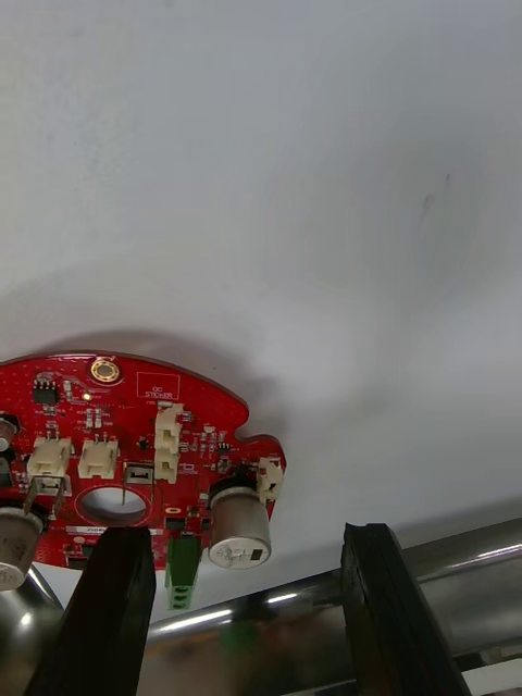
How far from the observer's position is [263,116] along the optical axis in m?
0.09

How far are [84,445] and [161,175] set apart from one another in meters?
0.07

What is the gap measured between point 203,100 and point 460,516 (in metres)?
0.15

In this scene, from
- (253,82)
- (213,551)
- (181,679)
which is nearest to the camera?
(253,82)

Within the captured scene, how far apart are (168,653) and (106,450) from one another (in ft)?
0.29

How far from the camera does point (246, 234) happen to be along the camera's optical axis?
98mm

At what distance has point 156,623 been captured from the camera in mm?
151

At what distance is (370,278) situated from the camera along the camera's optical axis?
10.5 centimetres

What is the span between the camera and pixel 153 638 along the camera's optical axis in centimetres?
14.7

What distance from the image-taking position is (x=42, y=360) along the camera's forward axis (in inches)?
3.54

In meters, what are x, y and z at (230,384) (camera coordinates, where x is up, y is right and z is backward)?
(-0.012, -0.005, -0.114)

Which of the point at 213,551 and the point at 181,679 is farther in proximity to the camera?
the point at 181,679

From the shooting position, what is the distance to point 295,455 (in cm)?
12.6

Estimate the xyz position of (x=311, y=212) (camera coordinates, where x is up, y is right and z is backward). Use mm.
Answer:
(28, 14, -97)

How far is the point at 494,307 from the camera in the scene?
111 millimetres

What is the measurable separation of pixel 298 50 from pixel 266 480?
0.324 feet

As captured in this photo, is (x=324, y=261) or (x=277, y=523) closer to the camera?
(x=324, y=261)

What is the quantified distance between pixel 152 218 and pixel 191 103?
2.5 centimetres

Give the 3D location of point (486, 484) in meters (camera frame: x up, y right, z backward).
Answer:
(-0.048, 0.077, -0.138)

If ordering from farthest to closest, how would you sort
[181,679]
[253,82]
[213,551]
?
[181,679] → [213,551] → [253,82]

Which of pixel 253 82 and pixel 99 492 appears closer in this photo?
pixel 253 82

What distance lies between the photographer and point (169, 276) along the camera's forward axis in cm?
10.0

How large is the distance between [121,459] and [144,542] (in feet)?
0.07
